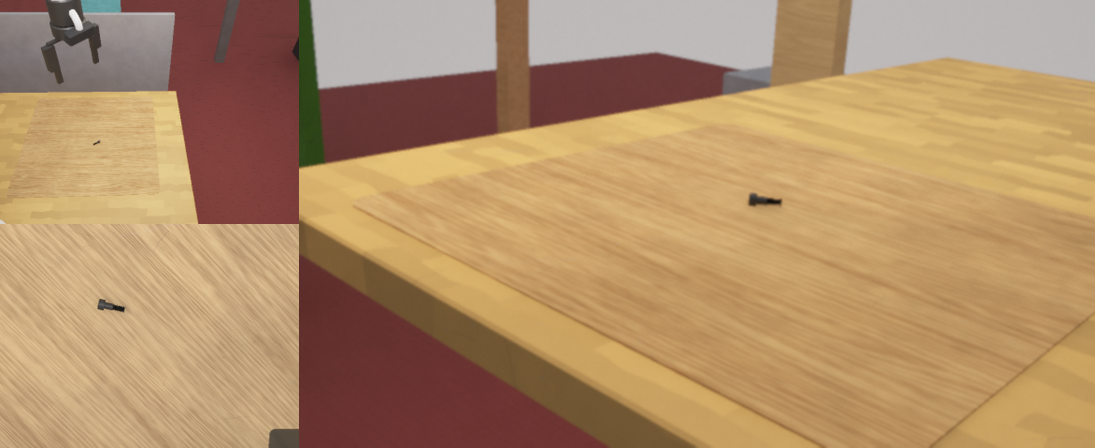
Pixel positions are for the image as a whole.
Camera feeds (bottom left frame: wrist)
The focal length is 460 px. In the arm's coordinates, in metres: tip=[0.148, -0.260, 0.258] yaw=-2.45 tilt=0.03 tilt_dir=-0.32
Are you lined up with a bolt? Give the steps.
Bolt: pixel (109, 306)
Where the gripper would land: (123, 316)
Offset right in the image ≈ -0.012 m
Offset up in the image ≈ 0.009 m
Image right, in the arm's axes = (cos(yaw), sin(yaw)) = (cos(-2.45), sin(-2.45)) = (-0.770, -0.638)
Image up, in the arm's axes = (-sin(yaw), cos(yaw)) = (0.638, -0.770)
Move = offset right * image right + offset up * image up = -0.012 * (-0.770, -0.638) + 0.009 * (0.638, -0.770) = (0.015, 0.001) m
New position = tip + move = (0.148, -0.260) + (0.015, 0.001) = (0.163, -0.259) m
Length of the move = sqrt(0.015^2 + 0.001^2) = 0.015 m
Lined up (within 0.02 m)? 0.015 < 0.02, so yes
